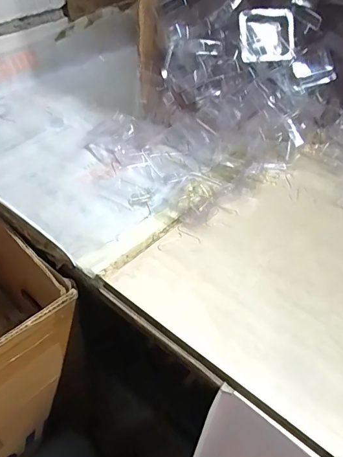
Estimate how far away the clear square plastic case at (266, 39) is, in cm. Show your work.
Endpoints: (239, 35), (294, 35)
True size: about 9.0 cm
Size in the image = 294 - 239 = 55 px
Focal length: about 380 px
Distance from the camera = focal length * true size / size in the image = 380 * 9.0 / 55 = 62.2 cm
